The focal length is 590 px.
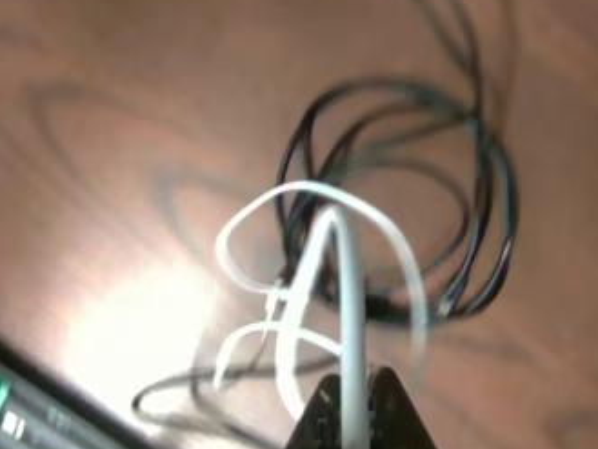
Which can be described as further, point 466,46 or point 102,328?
point 102,328

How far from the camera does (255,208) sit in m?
0.429

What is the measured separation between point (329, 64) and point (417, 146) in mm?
86

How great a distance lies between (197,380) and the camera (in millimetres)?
436

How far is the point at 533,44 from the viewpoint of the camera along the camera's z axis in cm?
40.7

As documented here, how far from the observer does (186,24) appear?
0.432 metres

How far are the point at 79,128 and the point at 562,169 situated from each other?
13.82 inches

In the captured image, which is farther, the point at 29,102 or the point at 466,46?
the point at 29,102

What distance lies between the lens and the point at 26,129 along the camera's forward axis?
17.52 inches

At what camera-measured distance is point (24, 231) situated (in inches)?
17.58

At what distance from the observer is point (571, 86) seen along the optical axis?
405 millimetres

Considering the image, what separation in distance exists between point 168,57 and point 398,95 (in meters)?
0.170

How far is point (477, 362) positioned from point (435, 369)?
3.0 cm

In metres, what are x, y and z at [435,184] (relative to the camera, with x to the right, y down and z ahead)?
(0.098, -0.029, 0.416)

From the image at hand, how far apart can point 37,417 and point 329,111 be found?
299 mm

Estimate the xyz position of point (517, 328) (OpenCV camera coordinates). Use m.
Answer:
(0.156, 0.074, 0.412)

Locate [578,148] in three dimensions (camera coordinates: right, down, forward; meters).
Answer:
(0.200, -0.055, 0.405)

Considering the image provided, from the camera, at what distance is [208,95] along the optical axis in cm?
43.1

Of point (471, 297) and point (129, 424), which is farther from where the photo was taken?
point (129, 424)

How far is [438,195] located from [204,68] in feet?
0.632

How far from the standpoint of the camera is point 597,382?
0.407 metres
